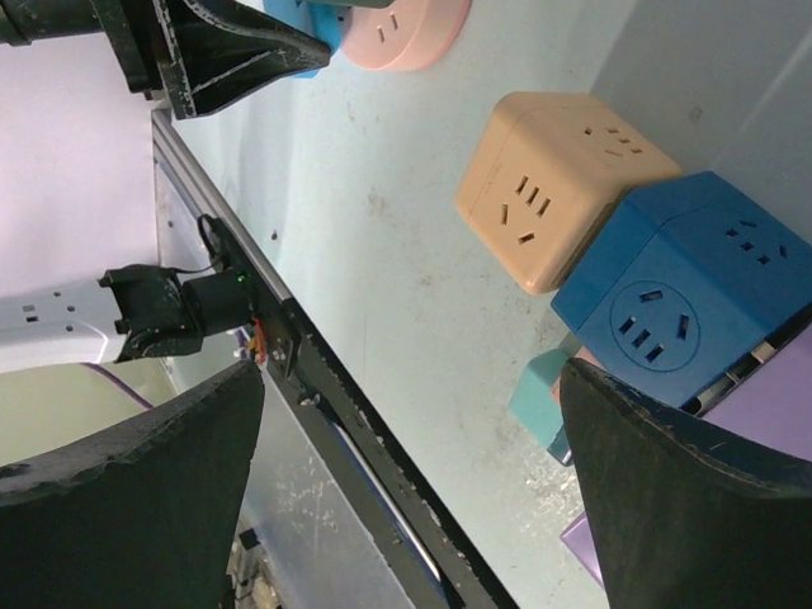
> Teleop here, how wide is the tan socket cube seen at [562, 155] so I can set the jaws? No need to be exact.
0.07 metres
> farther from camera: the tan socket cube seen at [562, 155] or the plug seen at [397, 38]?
the plug
